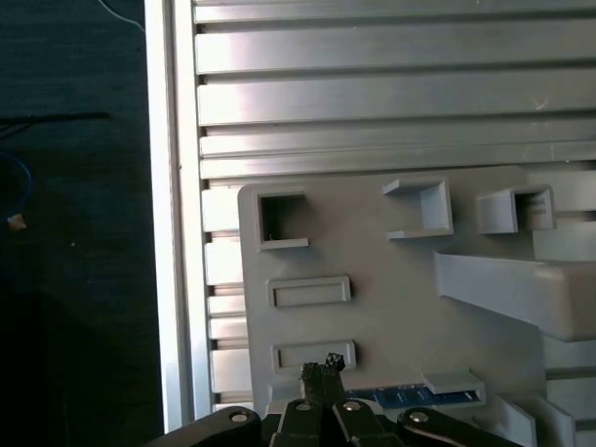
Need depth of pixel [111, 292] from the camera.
43.4in.
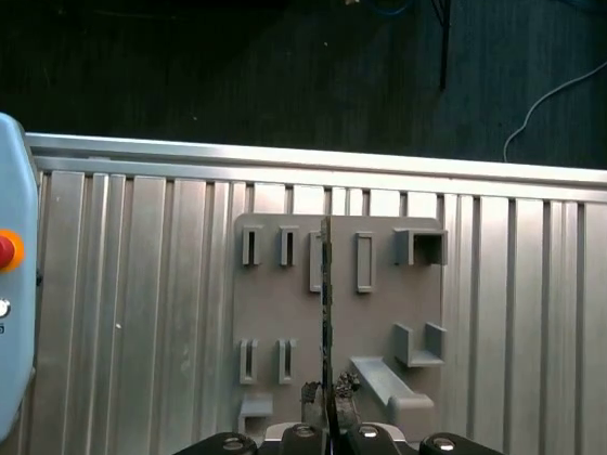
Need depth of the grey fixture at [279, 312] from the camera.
16.6in.
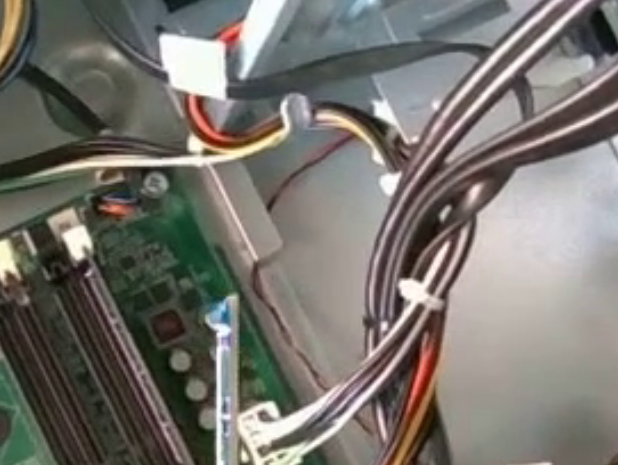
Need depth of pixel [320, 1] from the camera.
7.5in.
